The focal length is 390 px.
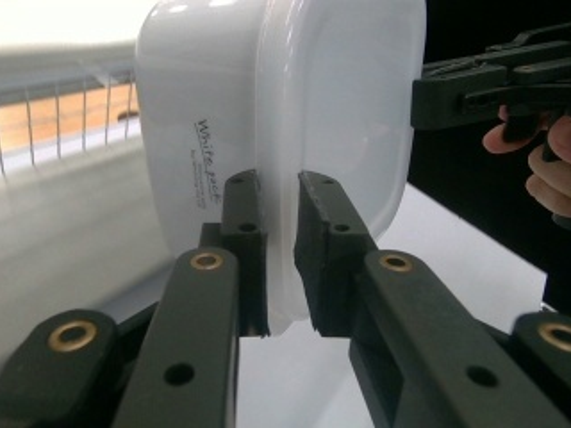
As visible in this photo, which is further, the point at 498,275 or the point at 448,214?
the point at 448,214

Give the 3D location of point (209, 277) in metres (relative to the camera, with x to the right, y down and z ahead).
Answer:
(-0.014, 0.012, 0.070)

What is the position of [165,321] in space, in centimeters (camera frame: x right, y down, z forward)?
(-1.9, 1.7, 5.8)

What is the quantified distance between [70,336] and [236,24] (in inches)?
4.16

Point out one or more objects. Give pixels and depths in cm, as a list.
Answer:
- box (277, 125): 11.3 cm

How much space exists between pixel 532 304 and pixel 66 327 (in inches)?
21.19

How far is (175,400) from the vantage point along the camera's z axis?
46 mm

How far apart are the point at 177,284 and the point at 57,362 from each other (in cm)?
2.2

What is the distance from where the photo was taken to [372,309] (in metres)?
0.072

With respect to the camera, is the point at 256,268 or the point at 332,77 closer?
the point at 256,268

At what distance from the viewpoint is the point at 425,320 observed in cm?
6.2

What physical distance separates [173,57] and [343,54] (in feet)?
0.229

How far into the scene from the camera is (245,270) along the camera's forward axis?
84 millimetres

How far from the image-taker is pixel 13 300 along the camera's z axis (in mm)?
245

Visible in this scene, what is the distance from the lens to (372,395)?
0.078 meters

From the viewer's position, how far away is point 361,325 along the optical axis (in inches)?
3.33

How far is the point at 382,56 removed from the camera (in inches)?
6.93

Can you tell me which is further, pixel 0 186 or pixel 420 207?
pixel 420 207
